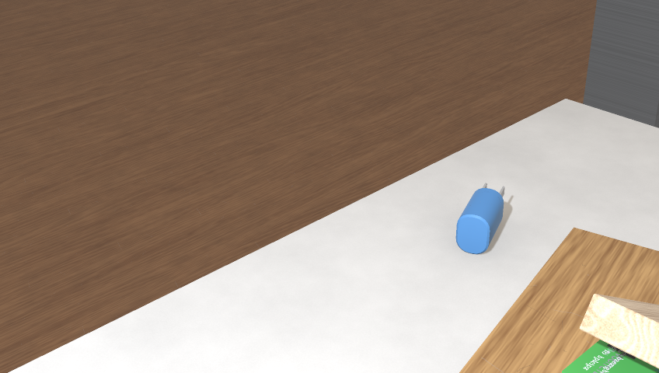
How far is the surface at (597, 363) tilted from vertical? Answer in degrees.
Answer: 90
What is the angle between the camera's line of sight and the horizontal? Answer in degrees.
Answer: 28
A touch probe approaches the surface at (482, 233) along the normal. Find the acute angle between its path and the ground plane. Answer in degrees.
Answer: 0
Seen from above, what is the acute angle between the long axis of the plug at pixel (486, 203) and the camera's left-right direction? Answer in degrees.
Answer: 67
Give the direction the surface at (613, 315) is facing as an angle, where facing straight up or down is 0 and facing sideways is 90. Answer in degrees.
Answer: 59
